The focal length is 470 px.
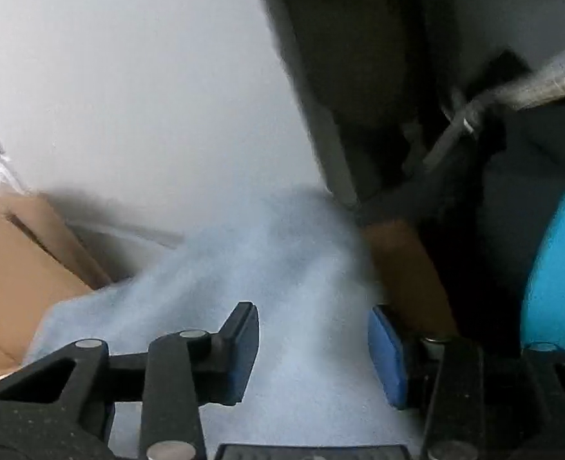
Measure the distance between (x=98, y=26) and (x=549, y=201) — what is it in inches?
12.78

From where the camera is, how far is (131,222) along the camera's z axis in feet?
1.29

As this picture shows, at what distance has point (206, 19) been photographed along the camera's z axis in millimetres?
287

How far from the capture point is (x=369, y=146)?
23.66 inches

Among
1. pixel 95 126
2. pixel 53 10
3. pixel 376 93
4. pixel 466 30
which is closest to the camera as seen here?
pixel 53 10

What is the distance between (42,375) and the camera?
0.08 metres

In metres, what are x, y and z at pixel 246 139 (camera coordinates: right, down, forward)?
(-0.027, -0.066, 0.346)

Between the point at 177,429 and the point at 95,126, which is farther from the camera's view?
the point at 95,126

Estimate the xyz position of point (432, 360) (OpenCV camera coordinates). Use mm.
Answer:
(30, 27, 91)

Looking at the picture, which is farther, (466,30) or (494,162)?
(466,30)

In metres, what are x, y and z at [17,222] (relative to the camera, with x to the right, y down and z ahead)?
(-0.207, -0.003, 0.332)

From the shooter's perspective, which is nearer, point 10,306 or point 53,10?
point 53,10

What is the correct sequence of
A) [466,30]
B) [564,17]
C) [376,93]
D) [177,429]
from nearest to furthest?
[177,429] → [564,17] → [466,30] → [376,93]

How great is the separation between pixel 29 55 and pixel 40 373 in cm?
29.9

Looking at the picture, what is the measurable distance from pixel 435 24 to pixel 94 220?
0.39 m

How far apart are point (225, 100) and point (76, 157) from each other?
13.1 centimetres

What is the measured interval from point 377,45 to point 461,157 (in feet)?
0.71

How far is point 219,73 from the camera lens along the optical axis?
312 millimetres

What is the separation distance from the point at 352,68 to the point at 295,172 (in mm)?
227

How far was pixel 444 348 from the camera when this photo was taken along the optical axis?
0.09 metres

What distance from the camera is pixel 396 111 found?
0.57 metres

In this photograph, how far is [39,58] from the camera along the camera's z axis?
0.30 metres

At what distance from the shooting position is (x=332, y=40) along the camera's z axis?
0.50 m
